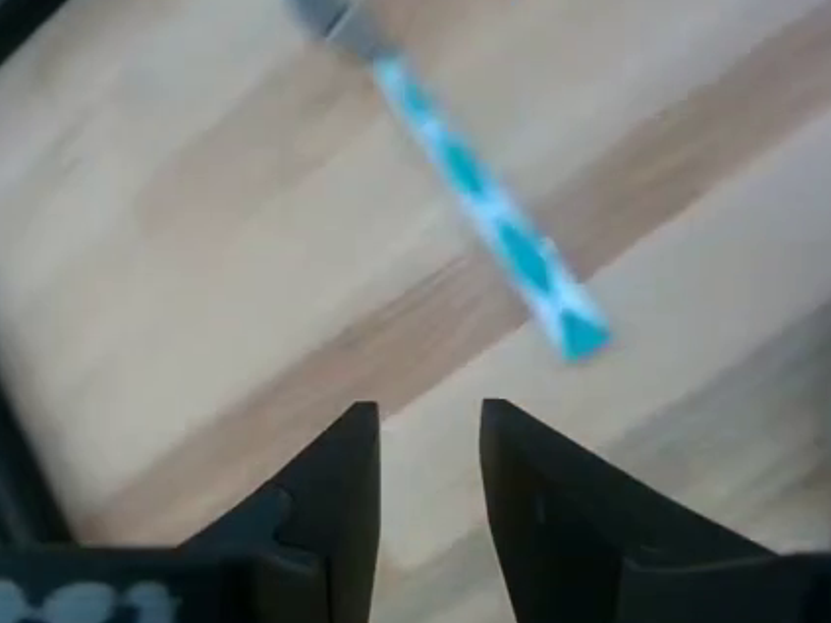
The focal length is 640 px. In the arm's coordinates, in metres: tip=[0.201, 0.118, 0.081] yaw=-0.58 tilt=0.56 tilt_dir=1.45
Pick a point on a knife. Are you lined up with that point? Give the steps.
Knife: pixel (452, 164)
Where the gripper would land: (492, 423)
Error right in the picture ≈ -0.010 m
Error up in the picture ≈ 0.084 m
Picture right, in the arm's axes = (cos(yaw), sin(yaw)) = (cos(-0.58), sin(-0.58)) = (0.836, -0.548)
Picture up, in the arm's axes = (-sin(yaw), cos(yaw)) = (0.548, 0.836)
Move = error right × picture right + error up × picture up = -0.010 × (0.836, -0.548) + 0.084 × (0.548, 0.836) = (0.038, 0.076) m
New position = tip + move = (0.201, 0.118) + (0.038, 0.076) = (0.239, 0.194) m
Length of the move = √(0.038² + 0.076²) = 0.085 m
Lined up (within 0.02 m)? 0.085 ≥ 0.02, so no
